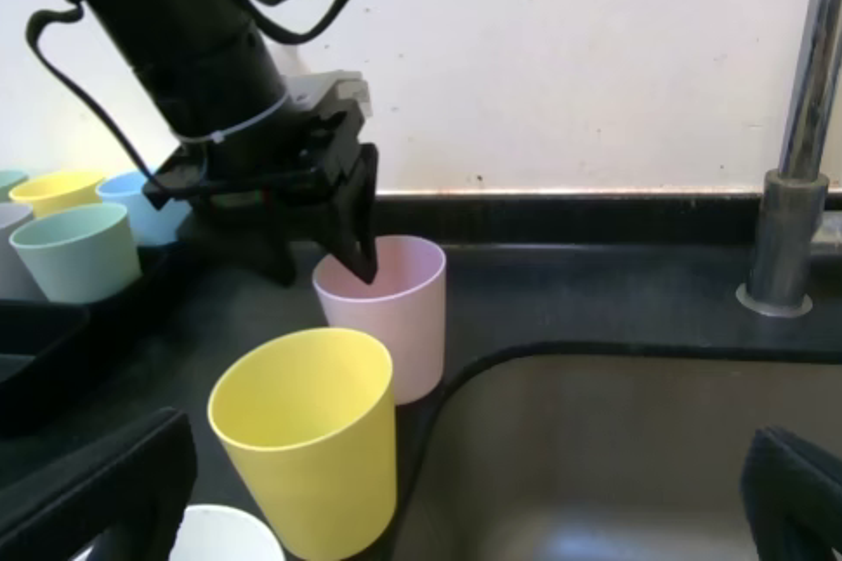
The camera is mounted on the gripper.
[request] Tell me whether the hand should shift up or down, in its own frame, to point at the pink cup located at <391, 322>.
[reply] down
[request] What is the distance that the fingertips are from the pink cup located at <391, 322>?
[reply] 0.205 meters
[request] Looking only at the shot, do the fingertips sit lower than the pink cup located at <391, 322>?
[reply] yes
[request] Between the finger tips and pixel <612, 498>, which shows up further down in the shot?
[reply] pixel <612, 498>
